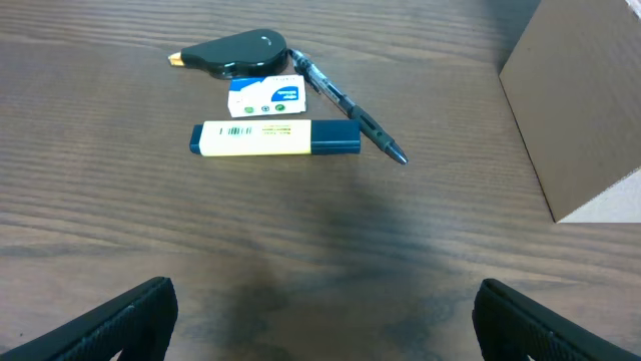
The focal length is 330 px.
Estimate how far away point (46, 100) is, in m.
0.256
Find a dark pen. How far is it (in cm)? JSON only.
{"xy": [305, 68], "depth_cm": 26.2}
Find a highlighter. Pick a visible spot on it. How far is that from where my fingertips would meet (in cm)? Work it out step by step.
Where the fingertips would meet: pixel (320, 296), depth ~ 9.5 cm
Highlighter: pixel (223, 138), depth ~ 21.9 cm
Forward = object depth - fingertip depth = 21.9 - 9.5 = 12.4 cm
Right of the fingertips ~ -6.6 cm
Down from the fingertips ~ -6.2 cm
Distance = sqrt(forward**2 + right**2 + down**2) = sqrt(12.4**2 + (-6.6)**2 + (-6.2)**2) = 15.4 cm
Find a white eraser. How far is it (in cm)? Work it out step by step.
Pixel: (267, 95)
Opposite edges: (229, 98), (305, 93)
Apparent size = sqrt((305 - 229)**2 + (98 - 93)**2) = 76 px
True size ~ 5.5 cm
Depth = focal length * true size / apparent size = 330 * 5.5 / 76 = 23.9 cm
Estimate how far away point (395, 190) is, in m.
0.215
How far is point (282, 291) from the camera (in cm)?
18.2
